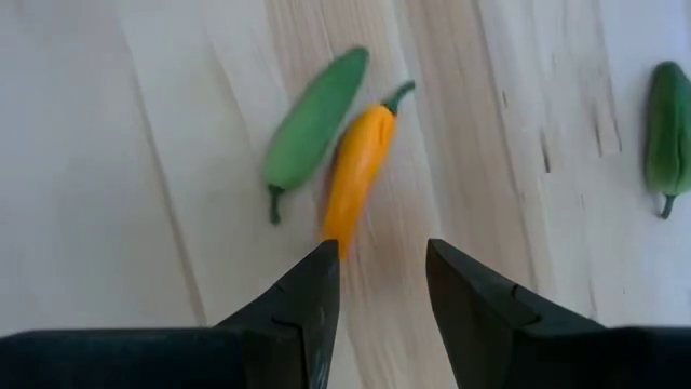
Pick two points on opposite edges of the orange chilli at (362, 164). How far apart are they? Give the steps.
Real size ~ 1.4 cm
Endpoints: (337, 154), (377, 170)
Size in the image = sqrt((377 - 337)**2 + (170 - 154)**2) = 43 px
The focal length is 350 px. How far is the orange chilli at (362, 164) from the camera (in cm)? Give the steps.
Depth = focal length * real size / size in the image = 350 * 1.4 / 43 = 11.4 cm
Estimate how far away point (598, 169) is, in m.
0.14
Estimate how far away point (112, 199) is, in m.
0.11
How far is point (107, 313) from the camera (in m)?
0.11
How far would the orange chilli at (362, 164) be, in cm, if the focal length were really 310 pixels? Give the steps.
Depth = focal length * real size / size in the image = 310 * 1.4 / 43 = 10.1 cm
